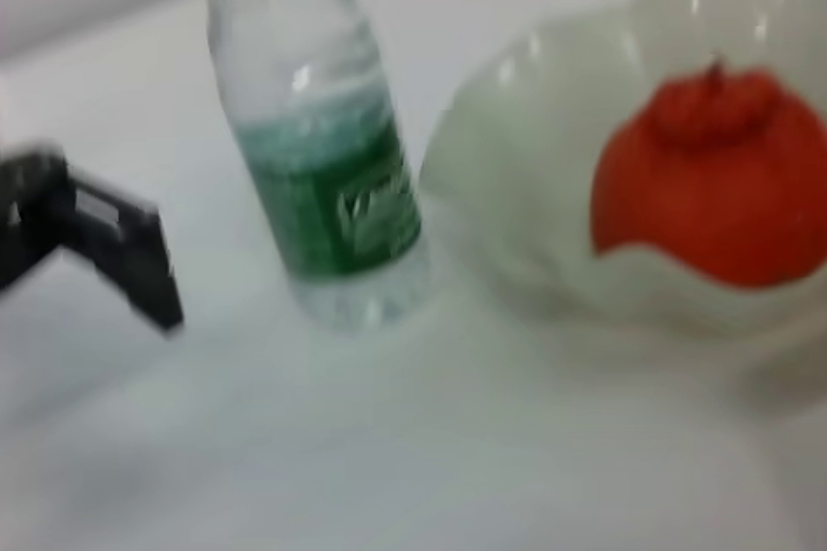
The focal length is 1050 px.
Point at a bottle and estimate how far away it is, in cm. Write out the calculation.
Location: (293, 46)
Edges: (241, 148), (393, 109)
Apparent span = √((393 - 241)² + (148 - 109)²) = 157 px
True span ≈ 5.6 cm
Distance = focal length · true span / apparent span = 1050 · 5.6 / 157 = 37.5 cm
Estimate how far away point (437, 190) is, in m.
0.40
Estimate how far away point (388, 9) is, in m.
0.66
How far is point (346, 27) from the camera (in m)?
0.35
